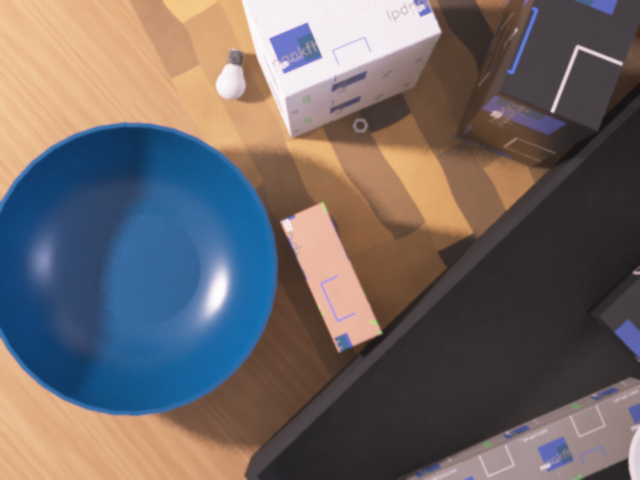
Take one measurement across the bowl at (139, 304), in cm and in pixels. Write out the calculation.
Real span ≈ 19.3 cm
Edges: (139, 123), (139, 415)
Span in pixels = 415 - 123 = 292 px
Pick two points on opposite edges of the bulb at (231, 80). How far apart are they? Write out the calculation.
Real span ≈ 3.6 cm
Edges: (231, 49), (231, 99)
Span in pixels = 99 - 49 = 50 px
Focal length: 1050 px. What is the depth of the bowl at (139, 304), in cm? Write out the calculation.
Distance from the camera = focal length * real span / span in pixels = 1050 * 19.3 / 292 = 69.4 cm
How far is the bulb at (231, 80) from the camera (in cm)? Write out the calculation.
Distance from the camera = focal length * real span / span in pixels = 1050 * 3.6 / 50 = 75.6 cm
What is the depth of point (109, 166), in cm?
74.1
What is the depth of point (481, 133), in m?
0.712
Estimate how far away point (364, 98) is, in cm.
72.1
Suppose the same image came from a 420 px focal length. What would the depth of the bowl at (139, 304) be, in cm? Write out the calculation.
Distance from the camera = focal length * real span / span in pixels = 420 * 19.3 / 292 = 27.8 cm
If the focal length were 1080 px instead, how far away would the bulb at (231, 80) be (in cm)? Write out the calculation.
Distance from the camera = focal length * real span / span in pixels = 1080 * 3.6 / 50 = 77.8 cm
